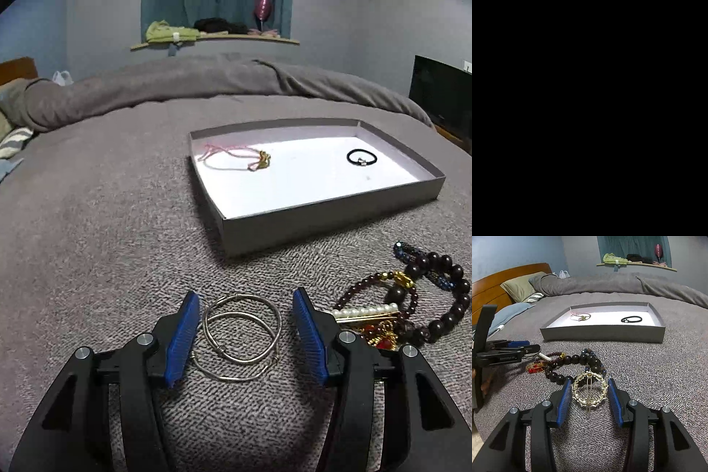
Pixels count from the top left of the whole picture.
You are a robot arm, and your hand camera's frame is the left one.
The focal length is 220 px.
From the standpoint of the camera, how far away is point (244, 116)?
41.1 cm

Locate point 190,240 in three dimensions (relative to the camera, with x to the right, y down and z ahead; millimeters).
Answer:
(-35, 3, 172)

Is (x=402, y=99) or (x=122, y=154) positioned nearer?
(x=122, y=154)

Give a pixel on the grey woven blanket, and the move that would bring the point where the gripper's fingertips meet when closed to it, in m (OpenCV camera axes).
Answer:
(102, 254), offset (-0.117, -0.022, 0.032)

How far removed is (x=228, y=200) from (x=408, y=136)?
52.1cm

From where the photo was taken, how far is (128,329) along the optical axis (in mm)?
117

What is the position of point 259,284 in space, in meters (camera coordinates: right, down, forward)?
(0.015, 0.031, 0.140)

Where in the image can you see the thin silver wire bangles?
[241, 334]

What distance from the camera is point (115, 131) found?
39.6 centimetres

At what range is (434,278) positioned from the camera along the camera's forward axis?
12.6 cm

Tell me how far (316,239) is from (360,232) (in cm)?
4.3

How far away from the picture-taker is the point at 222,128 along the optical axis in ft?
0.886

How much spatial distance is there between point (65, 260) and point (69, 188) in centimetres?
14.4

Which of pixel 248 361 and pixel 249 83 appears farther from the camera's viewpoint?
pixel 249 83

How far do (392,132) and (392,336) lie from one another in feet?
1.717

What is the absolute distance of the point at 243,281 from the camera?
144mm

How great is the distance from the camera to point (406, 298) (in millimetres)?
121

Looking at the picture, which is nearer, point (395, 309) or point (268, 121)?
point (395, 309)

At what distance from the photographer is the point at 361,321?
108mm
